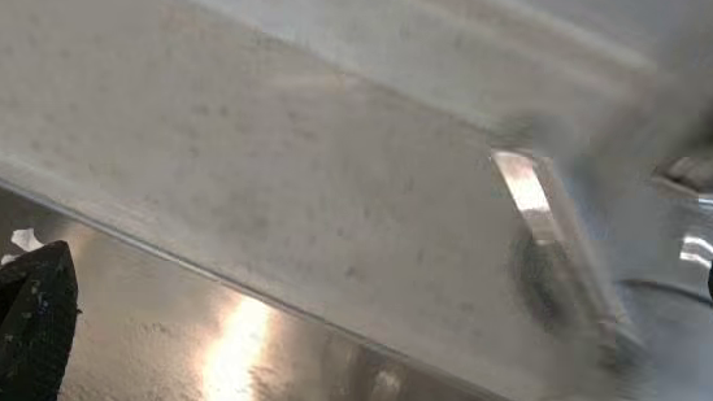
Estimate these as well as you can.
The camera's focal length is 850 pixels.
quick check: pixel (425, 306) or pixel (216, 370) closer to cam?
Pixel (425, 306).
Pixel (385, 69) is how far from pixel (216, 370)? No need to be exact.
0.14 meters.
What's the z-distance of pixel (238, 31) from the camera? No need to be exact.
0.33 meters.
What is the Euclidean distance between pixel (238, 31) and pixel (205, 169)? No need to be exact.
0.06 meters.
